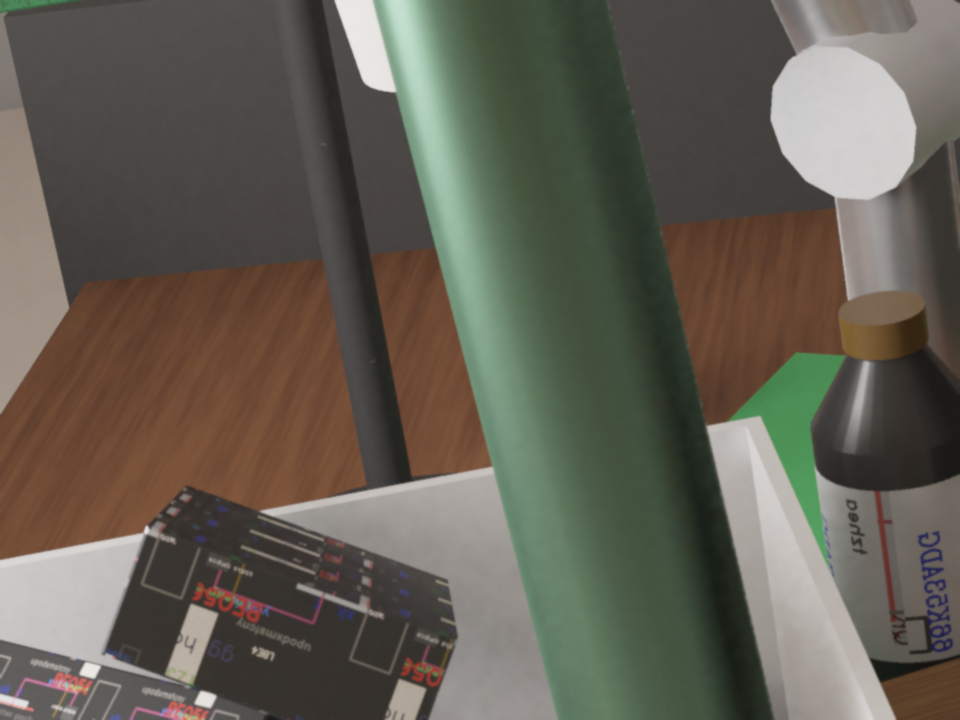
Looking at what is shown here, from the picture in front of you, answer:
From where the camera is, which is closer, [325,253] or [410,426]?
[325,253]

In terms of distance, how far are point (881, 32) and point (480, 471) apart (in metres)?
0.226

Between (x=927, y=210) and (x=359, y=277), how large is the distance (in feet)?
0.704

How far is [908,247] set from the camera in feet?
4.095

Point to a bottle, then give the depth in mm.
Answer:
(892, 484), 1166 mm

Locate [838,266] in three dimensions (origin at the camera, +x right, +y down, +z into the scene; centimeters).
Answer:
(16.7, -4.4, 158.3)

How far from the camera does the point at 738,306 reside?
155.8 centimetres

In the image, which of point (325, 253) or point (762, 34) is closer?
point (325, 253)

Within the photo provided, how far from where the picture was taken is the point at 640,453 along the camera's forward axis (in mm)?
770

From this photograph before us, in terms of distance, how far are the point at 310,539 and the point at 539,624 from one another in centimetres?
29.2

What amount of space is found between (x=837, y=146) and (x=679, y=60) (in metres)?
0.409

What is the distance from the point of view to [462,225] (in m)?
0.756

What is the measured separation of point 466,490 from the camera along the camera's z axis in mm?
1143

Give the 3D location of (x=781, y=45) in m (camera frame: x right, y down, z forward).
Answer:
(0.144, -0.150, 1.623)

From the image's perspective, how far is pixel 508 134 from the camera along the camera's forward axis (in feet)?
2.431

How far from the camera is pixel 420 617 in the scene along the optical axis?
37.87 inches

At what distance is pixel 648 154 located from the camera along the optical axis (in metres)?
1.655

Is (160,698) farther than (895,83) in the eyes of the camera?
No
